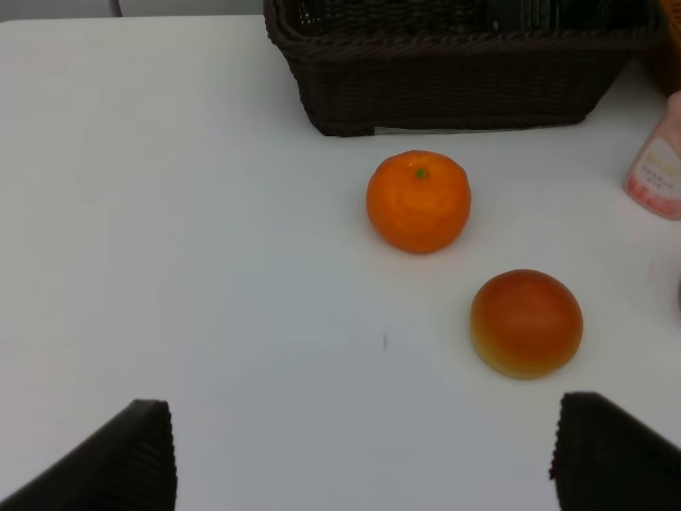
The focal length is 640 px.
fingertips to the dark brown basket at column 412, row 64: 0.043 m right / 0.025 m up / 0.356 m forward
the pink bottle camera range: 0.440 m
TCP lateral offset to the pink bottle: 0.206 m right
